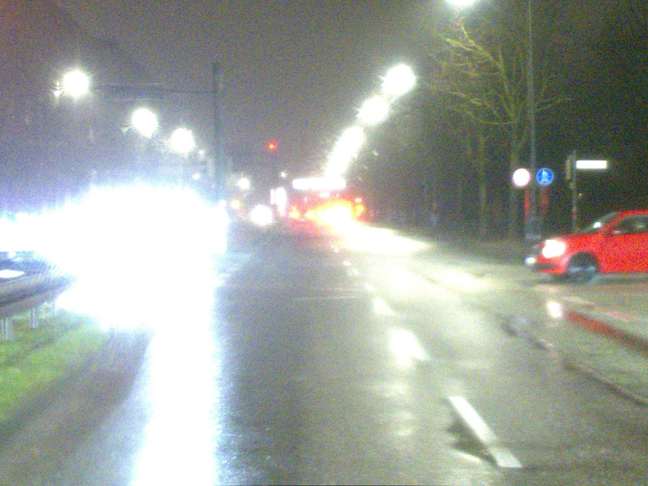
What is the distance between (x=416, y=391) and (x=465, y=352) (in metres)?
3.47

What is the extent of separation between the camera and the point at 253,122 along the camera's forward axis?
1661 inches

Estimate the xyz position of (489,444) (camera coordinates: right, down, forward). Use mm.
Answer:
(1133, 1369, 9488)

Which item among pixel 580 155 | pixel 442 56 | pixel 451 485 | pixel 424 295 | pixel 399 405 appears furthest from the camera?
pixel 442 56

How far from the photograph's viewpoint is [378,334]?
1730cm

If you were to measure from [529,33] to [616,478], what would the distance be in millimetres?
52399

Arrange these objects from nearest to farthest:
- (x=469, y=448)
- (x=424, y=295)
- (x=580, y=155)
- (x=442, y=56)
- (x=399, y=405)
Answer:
1. (x=469, y=448)
2. (x=399, y=405)
3. (x=424, y=295)
4. (x=580, y=155)
5. (x=442, y=56)

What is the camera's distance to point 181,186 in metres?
42.1

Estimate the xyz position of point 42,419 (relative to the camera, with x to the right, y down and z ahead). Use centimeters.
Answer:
(-203, 127, 1004)

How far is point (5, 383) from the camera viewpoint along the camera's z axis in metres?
10.7

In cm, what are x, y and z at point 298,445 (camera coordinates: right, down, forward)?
(-17, 136, 937)

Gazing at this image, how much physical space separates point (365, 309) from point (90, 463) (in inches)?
509

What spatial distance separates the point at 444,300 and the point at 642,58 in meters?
54.0

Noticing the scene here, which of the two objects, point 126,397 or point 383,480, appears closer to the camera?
point 383,480

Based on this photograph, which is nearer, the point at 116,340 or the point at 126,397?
the point at 126,397

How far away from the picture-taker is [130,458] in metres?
8.81

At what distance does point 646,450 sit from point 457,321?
971cm

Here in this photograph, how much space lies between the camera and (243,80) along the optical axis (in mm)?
42017

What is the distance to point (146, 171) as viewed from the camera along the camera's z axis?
42.0 m

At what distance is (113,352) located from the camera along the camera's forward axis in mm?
14092

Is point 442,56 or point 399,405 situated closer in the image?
point 399,405

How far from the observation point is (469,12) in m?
58.8

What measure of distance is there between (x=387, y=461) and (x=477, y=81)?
4859 cm
